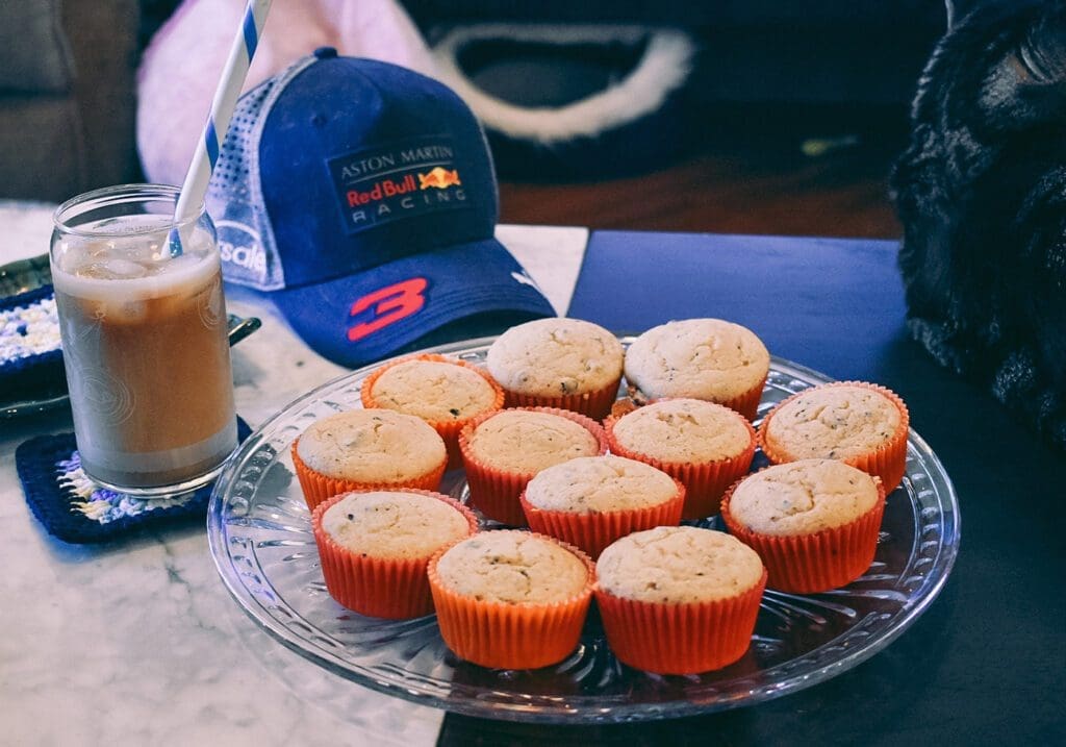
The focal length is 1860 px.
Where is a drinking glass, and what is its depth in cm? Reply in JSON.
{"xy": [144, 339], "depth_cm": 83.8}
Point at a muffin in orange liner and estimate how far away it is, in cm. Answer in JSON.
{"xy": [678, 599], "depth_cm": 73.8}
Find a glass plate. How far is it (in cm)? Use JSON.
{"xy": [591, 674], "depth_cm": 74.1}
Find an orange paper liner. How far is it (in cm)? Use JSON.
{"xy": [679, 629], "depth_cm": 73.4}
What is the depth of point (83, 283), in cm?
82.8
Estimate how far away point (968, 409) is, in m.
0.964
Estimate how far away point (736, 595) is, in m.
0.741
